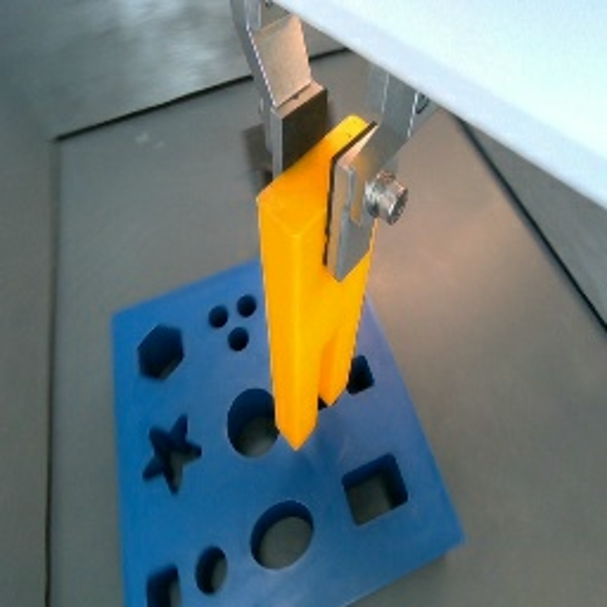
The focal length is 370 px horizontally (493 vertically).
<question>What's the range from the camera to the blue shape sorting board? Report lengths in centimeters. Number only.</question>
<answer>31.8</answer>
